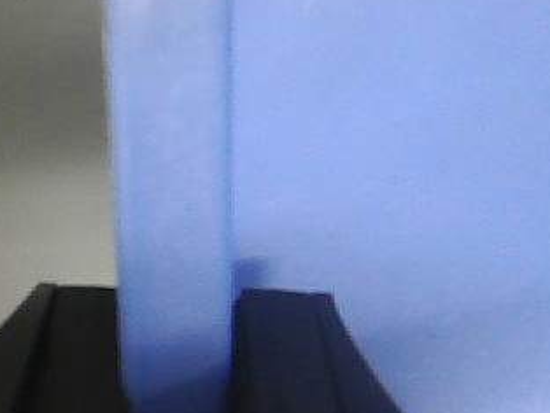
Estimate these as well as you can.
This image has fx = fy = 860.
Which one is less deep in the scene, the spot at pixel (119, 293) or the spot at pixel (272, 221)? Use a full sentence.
The spot at pixel (119, 293) and the spot at pixel (272, 221) differ in depth, and the closer of them is the spot at pixel (119, 293).
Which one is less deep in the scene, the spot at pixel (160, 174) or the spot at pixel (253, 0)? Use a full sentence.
The spot at pixel (160, 174) and the spot at pixel (253, 0) differ in depth, and the closer of them is the spot at pixel (160, 174).
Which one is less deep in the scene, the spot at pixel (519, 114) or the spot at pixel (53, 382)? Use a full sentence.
The spot at pixel (519, 114) and the spot at pixel (53, 382) differ in depth, and the closer of them is the spot at pixel (53, 382).
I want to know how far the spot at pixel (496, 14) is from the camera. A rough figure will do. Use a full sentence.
Seen from the camera, the spot at pixel (496, 14) lies at a depth of 13 cm.
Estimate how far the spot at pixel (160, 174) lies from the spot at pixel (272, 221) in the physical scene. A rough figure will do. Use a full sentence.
The actual distance between the spot at pixel (272, 221) and the spot at pixel (160, 174) is close to 5 cm.
